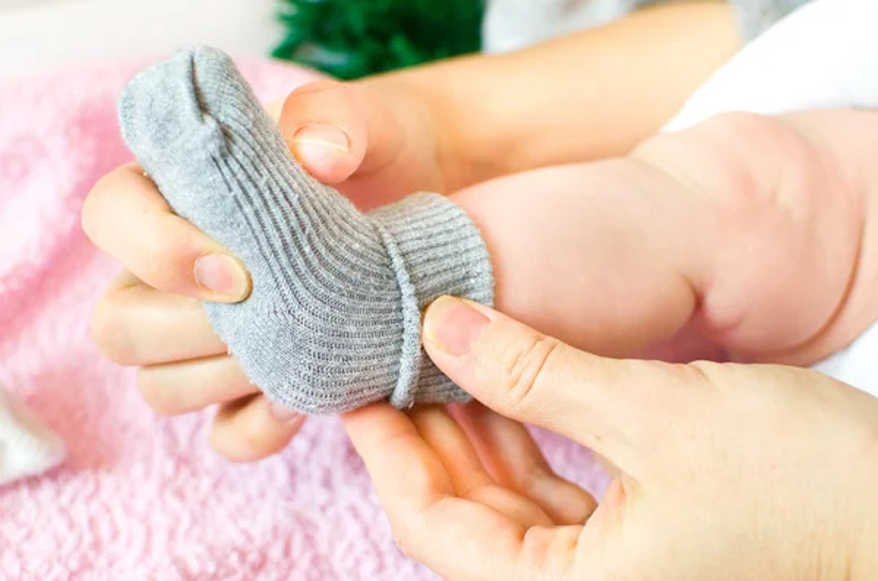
Q1. I'm about to grab the grey sock located at (x=302, y=246). How wide is it?
A1. About 5.6 centimeters

Q2. How long is the sock cuff located at (x=429, y=277) physically?
A2. About 4.9 centimeters

Q3. The grey sock located at (x=302, y=246) is how far from the camera?
A3. About 29.5 centimeters

